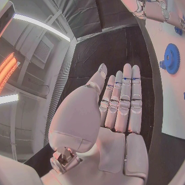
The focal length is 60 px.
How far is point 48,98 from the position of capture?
4.809ft

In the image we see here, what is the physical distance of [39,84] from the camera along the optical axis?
4.655 ft

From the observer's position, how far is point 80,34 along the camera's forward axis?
1.106m

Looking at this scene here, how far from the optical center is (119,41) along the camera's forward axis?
767 mm

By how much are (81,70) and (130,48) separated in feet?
2.617

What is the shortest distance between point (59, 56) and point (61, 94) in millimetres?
1225

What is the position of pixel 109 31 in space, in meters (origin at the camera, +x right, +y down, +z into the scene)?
(0.322, -0.914, 0.917)

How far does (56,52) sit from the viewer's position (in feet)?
5.783

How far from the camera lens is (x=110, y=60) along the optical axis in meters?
0.781

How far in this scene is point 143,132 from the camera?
0.445 meters

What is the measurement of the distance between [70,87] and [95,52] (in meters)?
0.666

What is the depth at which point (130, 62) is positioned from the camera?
2.087 ft

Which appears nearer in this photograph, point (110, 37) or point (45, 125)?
point (110, 37)

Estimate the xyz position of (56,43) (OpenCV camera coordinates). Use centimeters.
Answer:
(-129.6, -140.6, 174.7)

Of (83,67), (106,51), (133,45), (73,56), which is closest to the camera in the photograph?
(133,45)

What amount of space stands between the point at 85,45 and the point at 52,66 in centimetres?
122.3

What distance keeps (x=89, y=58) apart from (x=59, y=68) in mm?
1137

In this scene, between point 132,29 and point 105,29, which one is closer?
point 132,29

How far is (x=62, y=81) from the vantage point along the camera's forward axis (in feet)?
4.278

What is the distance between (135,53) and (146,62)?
0.546 ft

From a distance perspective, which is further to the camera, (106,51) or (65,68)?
(65,68)

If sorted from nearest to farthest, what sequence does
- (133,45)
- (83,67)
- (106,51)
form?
(133,45)
(106,51)
(83,67)

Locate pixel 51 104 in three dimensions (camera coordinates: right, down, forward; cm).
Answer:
(-102.4, 24.8, 136.5)
